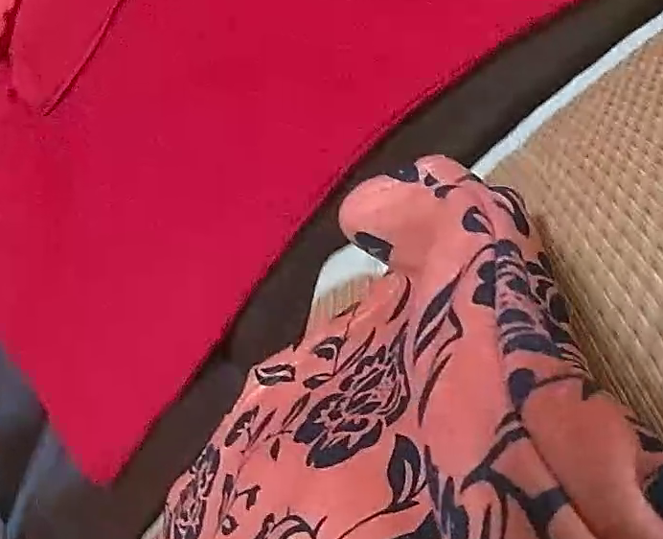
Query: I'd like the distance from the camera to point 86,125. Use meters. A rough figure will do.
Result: I'd say 0.53 meters.
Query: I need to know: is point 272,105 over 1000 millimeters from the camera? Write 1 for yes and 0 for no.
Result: 0
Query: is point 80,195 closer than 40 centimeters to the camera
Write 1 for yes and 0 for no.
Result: 0
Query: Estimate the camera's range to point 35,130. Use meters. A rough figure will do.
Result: It's about 0.56 meters away.
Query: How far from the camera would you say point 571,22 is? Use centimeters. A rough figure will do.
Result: The camera is 35 centimeters from point 571,22.
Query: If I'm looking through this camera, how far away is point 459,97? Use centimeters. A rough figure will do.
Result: About 39 centimeters.
